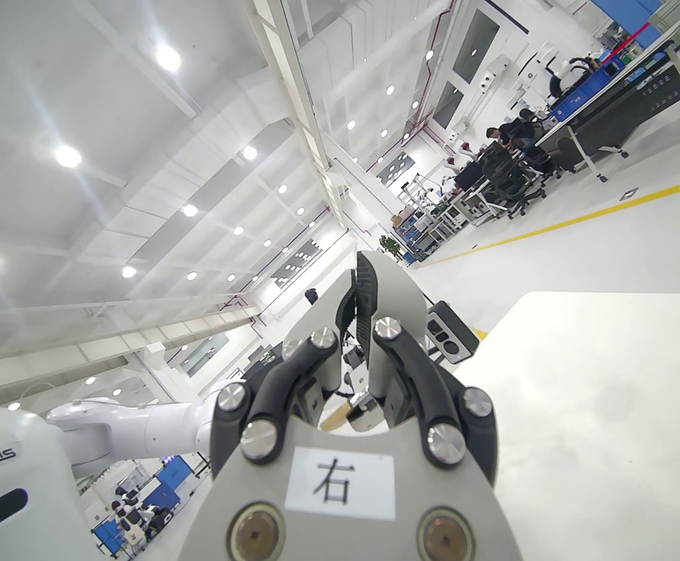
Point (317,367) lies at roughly 0.08 metres from the camera.
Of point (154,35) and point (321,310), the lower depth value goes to point (321,310).
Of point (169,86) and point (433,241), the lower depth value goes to point (169,86).
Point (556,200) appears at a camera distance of 3.02 metres.
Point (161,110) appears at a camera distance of 2.58 metres.
